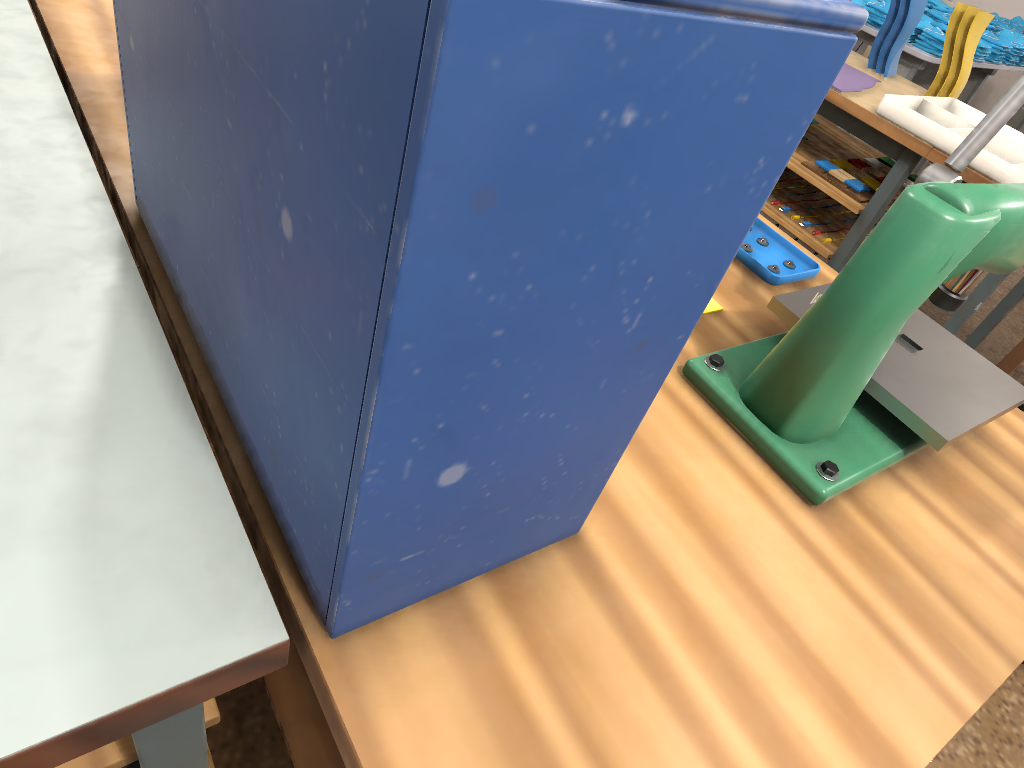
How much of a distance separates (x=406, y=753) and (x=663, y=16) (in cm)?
30.2

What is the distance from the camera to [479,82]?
0.527ft

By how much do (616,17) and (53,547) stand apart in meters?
0.318

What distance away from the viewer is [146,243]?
0.509 m

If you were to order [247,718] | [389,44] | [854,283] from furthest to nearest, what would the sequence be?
1. [247,718]
2. [854,283]
3. [389,44]

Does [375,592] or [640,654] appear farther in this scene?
[640,654]

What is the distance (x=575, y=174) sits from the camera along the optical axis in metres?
0.199

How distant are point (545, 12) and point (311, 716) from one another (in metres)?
0.911

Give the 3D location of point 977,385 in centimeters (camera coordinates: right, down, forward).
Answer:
(39.9, 0.1, 58.3)

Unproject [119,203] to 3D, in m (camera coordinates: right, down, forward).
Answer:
(-0.312, -0.144, 0.541)

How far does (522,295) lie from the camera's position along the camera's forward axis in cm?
22.5

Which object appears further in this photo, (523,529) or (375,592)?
(523,529)

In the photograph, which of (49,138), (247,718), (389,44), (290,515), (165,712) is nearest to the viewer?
(389,44)

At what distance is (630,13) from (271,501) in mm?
301

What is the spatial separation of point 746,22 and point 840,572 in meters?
0.376

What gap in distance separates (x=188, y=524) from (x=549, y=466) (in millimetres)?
179

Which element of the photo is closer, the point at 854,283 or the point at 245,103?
the point at 245,103

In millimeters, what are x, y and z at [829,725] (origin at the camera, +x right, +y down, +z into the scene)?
(172, 185, 369)

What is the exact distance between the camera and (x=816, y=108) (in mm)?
243

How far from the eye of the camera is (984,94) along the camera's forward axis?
5298mm

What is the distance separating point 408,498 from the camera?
27.7 cm

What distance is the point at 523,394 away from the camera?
0.269 metres

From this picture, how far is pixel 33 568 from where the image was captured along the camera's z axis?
0.299 m
